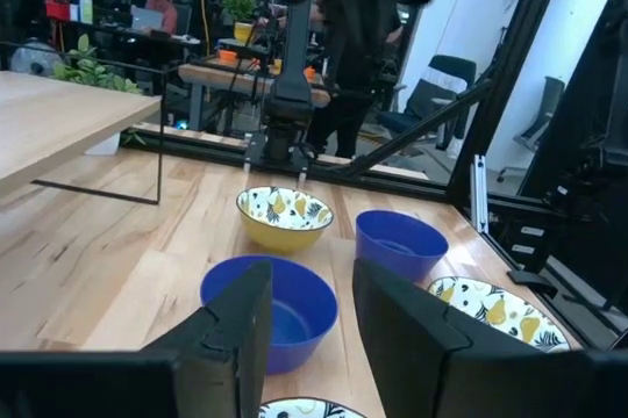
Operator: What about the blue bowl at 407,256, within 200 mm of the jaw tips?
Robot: nope
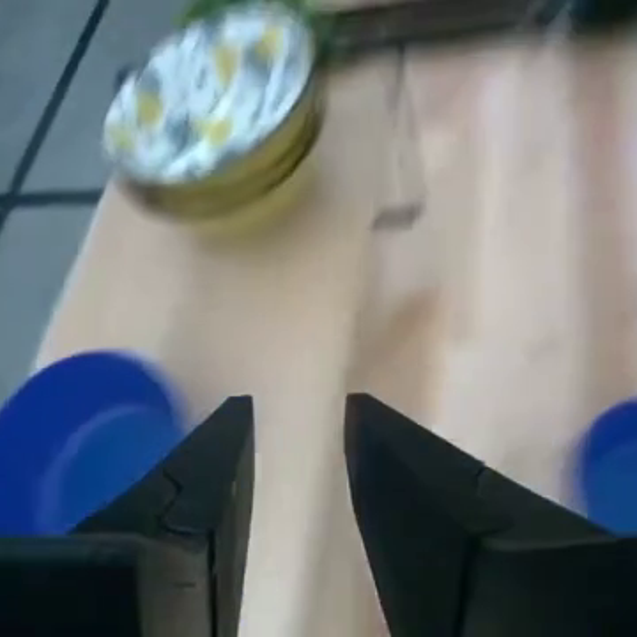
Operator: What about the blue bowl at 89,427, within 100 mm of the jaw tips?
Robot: nope
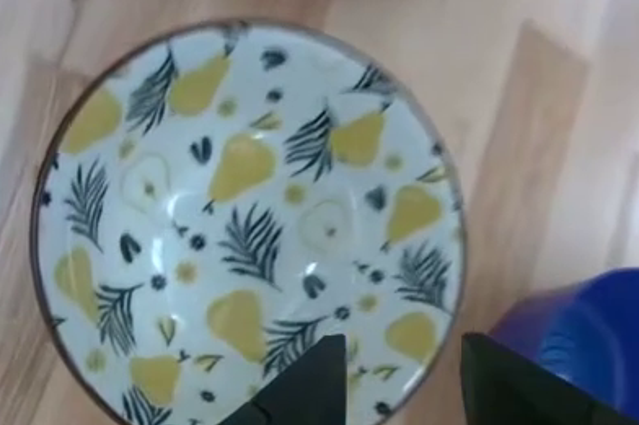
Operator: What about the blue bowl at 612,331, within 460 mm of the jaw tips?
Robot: yep
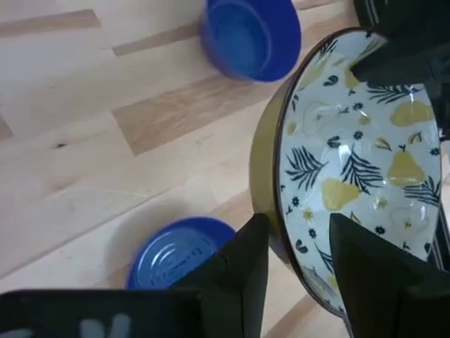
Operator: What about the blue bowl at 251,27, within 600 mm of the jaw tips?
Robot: yep
